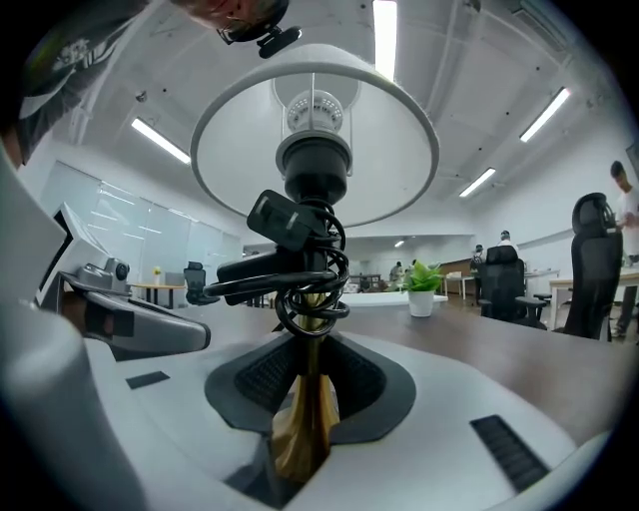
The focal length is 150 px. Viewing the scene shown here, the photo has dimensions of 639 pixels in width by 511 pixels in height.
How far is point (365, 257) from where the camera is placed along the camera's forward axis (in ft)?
18.384

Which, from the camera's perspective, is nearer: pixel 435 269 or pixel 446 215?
pixel 435 269

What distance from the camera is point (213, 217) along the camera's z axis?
365.5cm

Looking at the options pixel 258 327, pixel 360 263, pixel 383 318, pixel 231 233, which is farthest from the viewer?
pixel 360 263

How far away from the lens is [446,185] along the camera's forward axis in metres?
3.120

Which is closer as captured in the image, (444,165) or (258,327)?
(258,327)

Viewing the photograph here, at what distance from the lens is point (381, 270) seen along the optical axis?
17.929 feet

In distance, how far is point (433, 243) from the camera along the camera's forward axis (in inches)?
193.13

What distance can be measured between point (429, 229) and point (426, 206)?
2.329ft

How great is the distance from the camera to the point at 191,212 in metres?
2.983

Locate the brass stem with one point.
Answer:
(304, 420)

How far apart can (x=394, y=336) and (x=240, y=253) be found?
17.079ft

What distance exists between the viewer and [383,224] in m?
4.016

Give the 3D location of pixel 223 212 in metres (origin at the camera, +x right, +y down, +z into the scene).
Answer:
(-2.883, -1.302, 4.001)

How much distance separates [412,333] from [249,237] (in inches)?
207.95

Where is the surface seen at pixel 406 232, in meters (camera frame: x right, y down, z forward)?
(2.446, -0.653, 3.851)

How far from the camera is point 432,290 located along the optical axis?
1.504ft

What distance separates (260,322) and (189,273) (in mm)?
2819
